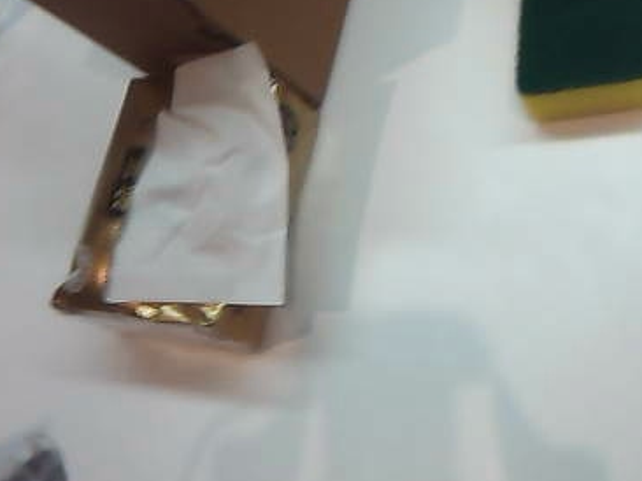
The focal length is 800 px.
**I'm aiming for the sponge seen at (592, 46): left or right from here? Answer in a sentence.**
From the hand's current position, the sponge seen at (592, 46) is to the right.

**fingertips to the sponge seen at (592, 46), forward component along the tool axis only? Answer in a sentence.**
Along the tool axis, the sponge seen at (592, 46) sits beyond the tool tip by 28.2 cm.

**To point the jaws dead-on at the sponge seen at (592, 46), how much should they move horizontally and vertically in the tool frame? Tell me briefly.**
Shift 7.5 cm right and 7.7 cm down.

